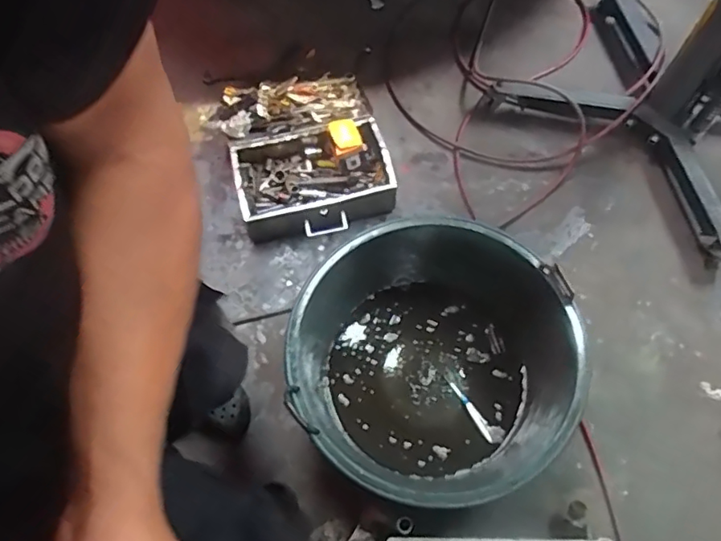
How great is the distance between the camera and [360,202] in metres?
1.483

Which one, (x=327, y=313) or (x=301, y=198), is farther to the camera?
(x=301, y=198)

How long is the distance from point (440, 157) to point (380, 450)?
2.767 feet

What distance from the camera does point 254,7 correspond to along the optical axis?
73.81 inches

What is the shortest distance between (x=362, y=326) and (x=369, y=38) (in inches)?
40.30

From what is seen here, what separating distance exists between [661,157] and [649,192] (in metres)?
0.100

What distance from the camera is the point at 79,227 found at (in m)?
0.334

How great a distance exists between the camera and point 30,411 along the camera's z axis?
321mm

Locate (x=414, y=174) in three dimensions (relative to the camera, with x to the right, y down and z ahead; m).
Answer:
(0.154, -0.274, 1.607)

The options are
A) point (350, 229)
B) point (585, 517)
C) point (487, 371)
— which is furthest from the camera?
point (350, 229)

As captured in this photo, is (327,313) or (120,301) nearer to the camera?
(120,301)

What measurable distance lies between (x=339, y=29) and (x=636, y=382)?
140.4 centimetres

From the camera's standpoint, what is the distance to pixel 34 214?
0.249 m

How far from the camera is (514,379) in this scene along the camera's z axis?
134.1 cm

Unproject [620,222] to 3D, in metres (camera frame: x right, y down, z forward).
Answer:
(0.703, -0.130, 1.513)

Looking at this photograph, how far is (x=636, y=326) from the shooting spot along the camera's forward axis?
4.564 ft

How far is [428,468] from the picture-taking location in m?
1.257

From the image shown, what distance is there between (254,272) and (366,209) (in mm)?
342

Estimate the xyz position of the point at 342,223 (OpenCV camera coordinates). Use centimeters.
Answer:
(-4.6, -12.1, 146.2)

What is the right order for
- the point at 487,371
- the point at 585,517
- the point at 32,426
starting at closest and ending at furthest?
the point at 32,426 < the point at 585,517 < the point at 487,371

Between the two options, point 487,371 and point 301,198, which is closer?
point 487,371

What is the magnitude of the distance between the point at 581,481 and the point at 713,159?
3.051ft

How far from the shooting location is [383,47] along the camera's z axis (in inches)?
72.97
